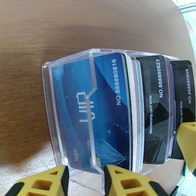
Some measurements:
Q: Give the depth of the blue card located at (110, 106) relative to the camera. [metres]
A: roughly 0.075 meters
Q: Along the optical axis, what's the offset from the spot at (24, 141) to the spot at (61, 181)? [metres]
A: roughly -0.027 meters
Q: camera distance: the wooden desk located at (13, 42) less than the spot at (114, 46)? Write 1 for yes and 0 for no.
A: 1
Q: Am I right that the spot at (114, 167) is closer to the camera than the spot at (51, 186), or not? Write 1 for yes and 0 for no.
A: 0
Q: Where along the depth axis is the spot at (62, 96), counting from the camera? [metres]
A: roughly 0.089 meters
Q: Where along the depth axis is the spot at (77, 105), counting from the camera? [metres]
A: roughly 0.083 meters
